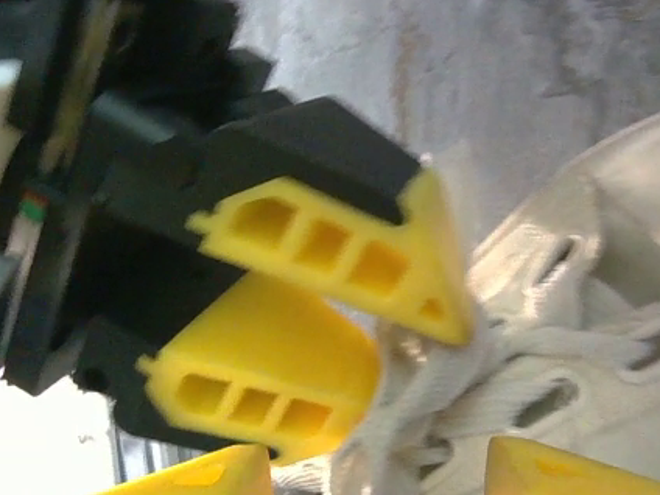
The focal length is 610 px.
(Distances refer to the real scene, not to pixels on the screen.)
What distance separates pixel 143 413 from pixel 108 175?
54 mm

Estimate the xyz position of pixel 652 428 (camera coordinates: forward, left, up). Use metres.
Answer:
(0.136, -0.075, -0.042)

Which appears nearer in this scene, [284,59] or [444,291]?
[444,291]

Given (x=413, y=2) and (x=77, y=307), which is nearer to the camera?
(x=77, y=307)

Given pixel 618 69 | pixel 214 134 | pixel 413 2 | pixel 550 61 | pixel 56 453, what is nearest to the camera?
pixel 214 134

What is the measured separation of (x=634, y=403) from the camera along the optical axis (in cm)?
13.8

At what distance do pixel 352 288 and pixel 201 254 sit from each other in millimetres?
56

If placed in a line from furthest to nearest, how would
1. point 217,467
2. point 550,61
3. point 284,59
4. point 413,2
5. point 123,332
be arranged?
point 284,59 → point 413,2 → point 550,61 → point 123,332 → point 217,467

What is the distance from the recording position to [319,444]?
0.467ft

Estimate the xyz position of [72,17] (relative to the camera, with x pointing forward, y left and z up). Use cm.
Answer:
(10.7, 4.4, 4.0)

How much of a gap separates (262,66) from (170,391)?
0.084 m

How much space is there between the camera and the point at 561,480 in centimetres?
7.5

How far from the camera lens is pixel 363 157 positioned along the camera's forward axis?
11.9cm

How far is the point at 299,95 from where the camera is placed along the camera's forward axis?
1.114 feet

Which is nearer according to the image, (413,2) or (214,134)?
(214,134)

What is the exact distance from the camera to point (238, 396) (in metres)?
0.134

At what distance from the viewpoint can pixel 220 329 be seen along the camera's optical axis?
0.460ft

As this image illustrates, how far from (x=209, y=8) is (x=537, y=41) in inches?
6.44

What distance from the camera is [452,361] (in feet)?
0.478

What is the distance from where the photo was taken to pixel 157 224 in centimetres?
11.6

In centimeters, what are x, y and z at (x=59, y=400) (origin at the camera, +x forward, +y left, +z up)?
(45.2, 19.4, -11.1)

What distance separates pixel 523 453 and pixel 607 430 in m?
0.070
